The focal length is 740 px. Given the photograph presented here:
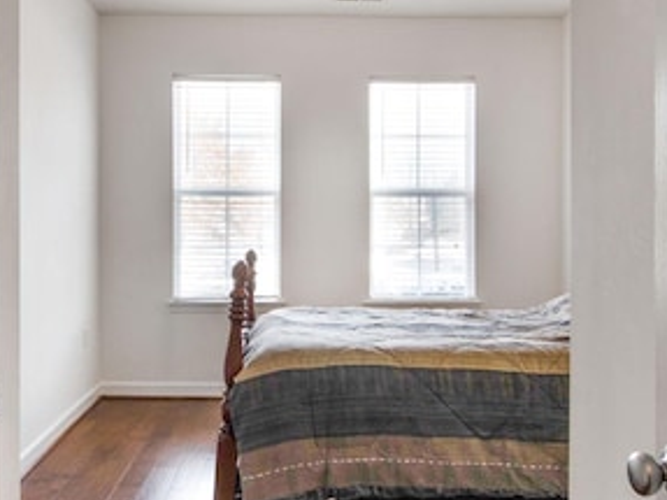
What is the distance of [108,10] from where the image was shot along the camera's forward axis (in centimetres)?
491

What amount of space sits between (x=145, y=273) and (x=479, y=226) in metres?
2.37

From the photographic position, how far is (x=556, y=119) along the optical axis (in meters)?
5.31

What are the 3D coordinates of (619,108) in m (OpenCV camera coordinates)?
(0.44, -0.22, 1.18)

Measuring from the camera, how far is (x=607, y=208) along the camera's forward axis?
4.03ft

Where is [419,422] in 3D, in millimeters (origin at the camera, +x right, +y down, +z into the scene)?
(292, 598, 2632)

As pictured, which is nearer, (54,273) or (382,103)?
(54,273)

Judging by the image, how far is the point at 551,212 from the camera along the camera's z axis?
535 centimetres

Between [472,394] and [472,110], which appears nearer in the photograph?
[472,394]

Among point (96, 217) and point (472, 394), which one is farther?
point (96, 217)

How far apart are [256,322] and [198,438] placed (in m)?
0.77

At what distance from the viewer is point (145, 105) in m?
5.05

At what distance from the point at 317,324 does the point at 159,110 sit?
2341 mm

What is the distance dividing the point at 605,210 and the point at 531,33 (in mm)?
4389

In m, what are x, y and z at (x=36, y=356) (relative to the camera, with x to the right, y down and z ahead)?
(-1.53, 0.55, 3.71)

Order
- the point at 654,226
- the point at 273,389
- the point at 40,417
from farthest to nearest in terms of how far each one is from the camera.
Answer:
the point at 40,417 → the point at 273,389 → the point at 654,226

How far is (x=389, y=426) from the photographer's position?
2.62m

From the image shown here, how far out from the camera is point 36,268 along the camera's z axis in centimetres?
376

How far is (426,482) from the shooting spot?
259 cm

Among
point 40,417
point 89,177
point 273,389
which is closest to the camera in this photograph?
point 273,389

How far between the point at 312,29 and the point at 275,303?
6.33ft

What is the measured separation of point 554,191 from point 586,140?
4170 millimetres

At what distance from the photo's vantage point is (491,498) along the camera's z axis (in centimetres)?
268
